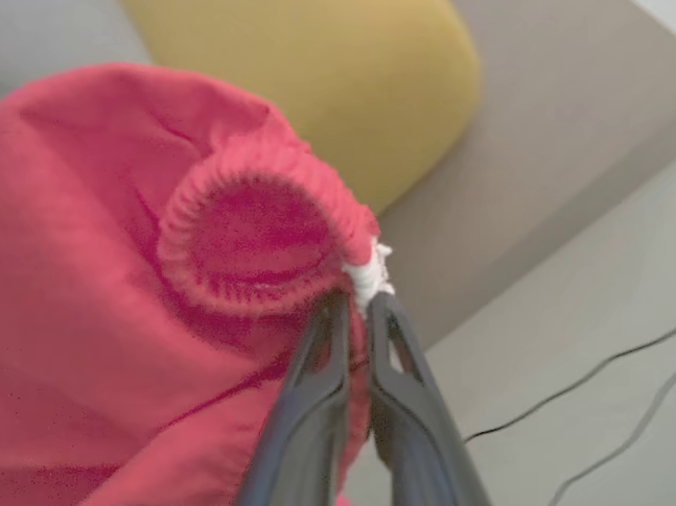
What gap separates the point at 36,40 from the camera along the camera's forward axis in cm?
48.1

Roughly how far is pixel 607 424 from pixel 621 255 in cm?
28.9

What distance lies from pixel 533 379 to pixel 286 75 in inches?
25.93

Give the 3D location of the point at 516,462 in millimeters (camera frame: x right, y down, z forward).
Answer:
(325, 383, 903)

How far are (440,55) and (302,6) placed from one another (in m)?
0.176

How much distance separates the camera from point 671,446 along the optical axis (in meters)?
0.775

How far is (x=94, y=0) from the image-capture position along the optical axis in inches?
27.05

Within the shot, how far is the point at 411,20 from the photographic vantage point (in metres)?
0.597

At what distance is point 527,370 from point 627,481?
0.763 feet

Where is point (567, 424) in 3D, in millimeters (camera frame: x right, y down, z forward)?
(404, 302, 872)

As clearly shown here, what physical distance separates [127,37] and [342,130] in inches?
12.56

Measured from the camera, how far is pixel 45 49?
486 mm

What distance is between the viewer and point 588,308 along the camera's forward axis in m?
0.866

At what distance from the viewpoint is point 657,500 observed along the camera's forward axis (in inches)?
30.34

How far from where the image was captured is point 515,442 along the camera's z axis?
2.984ft

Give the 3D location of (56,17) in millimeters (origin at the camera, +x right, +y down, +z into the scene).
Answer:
(-298, -251, 549)

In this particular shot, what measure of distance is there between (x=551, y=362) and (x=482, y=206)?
1.108 feet

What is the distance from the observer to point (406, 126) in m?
0.694
